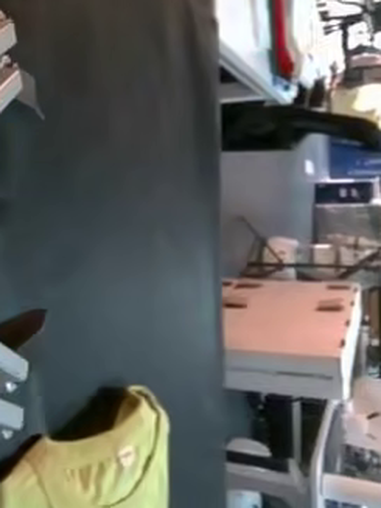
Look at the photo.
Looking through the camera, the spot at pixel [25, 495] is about 13.6 in away.
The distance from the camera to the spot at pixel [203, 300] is 26.4 in.
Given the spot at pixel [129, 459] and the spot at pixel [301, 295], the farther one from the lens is the spot at pixel [301, 295].
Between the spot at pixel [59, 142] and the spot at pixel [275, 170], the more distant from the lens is the spot at pixel [275, 170].
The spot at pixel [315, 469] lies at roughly 58.7 in from the camera.
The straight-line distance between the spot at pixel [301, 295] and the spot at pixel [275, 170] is 119.4 in.
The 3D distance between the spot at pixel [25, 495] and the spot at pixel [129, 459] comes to 3.7 in.
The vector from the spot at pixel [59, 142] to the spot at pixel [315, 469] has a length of 53.8 in.
